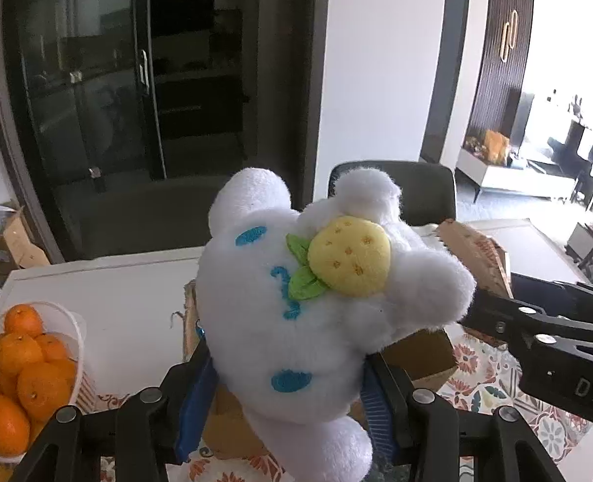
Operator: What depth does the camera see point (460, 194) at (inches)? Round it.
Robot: It's roughly 99 inches from the lens.
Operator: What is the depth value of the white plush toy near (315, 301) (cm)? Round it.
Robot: Somewhere near 9 centimeters.
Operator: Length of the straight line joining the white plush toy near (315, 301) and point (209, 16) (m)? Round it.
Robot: Around 1.56 meters.
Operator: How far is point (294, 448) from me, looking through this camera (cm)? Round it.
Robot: Depth: 9 centimeters.
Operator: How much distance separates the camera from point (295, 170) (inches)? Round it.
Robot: Approximately 64 inches.
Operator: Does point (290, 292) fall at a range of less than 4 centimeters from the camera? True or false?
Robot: false
